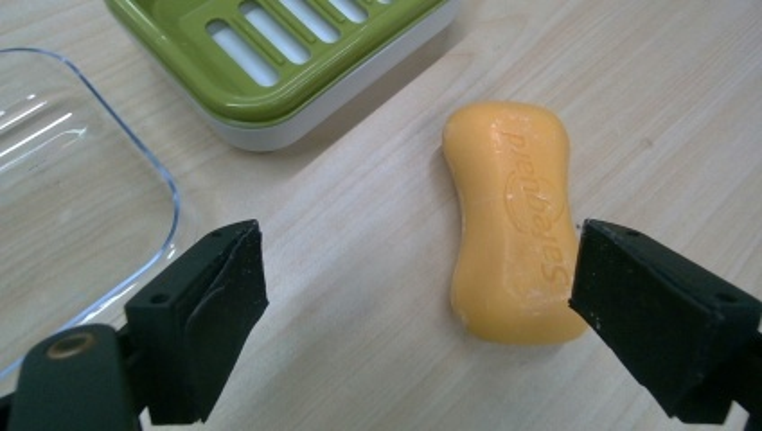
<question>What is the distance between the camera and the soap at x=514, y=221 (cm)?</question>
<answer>About 13.2 cm.</answer>
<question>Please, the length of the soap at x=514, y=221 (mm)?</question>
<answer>About 88 mm.</answer>
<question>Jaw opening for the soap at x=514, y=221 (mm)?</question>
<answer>About 37 mm.</answer>
